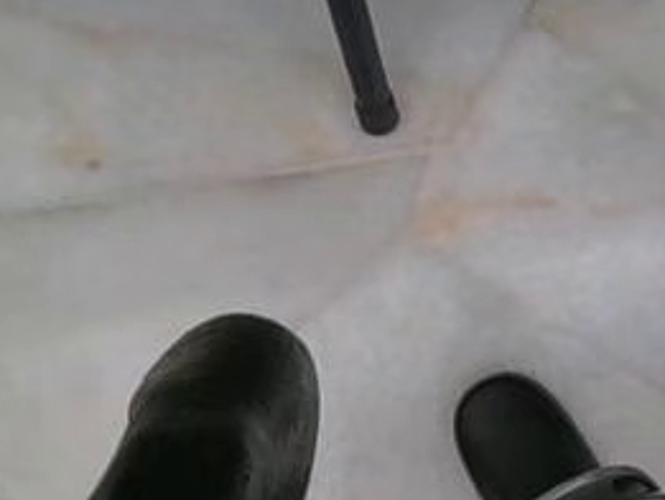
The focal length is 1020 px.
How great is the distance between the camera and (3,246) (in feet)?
2.10

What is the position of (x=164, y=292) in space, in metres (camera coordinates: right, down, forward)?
(-0.103, 0.026, 0.626)

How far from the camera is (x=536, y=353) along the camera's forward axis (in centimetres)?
59.4

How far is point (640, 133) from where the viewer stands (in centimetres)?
59.3

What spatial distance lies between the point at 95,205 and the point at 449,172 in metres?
0.22

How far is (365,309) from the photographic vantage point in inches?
23.98

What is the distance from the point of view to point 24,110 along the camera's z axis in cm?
64.5

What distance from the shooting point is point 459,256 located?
603mm

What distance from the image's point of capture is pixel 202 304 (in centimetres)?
62.2

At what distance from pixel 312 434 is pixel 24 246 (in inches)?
22.29

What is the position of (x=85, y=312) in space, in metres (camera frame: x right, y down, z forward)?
(-0.152, 0.039, 0.632)

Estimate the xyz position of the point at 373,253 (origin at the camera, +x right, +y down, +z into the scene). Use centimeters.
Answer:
(2.4, 0.2, 61.0)

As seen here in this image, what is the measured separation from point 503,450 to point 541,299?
9.5 cm

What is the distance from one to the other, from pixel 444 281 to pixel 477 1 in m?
0.17

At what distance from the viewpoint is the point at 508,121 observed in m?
0.60

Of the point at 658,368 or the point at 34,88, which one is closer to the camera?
the point at 658,368

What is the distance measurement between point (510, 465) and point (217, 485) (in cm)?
50.6

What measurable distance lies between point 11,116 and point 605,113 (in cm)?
36.4

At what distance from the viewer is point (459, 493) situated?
59.4cm
